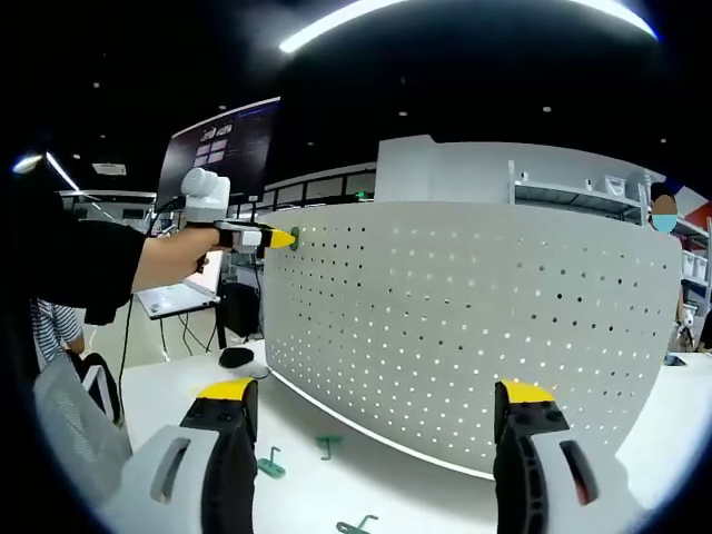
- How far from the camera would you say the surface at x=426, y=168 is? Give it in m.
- about 2.681 metres
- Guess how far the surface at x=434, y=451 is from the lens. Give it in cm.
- about 26.6 centimetres
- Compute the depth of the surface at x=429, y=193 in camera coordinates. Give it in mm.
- about 2691 millimetres
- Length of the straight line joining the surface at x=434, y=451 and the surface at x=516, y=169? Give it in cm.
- about 289.9 centimetres
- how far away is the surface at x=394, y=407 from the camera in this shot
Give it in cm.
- about 30.5 centimetres
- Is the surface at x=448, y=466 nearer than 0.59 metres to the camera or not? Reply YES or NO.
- YES
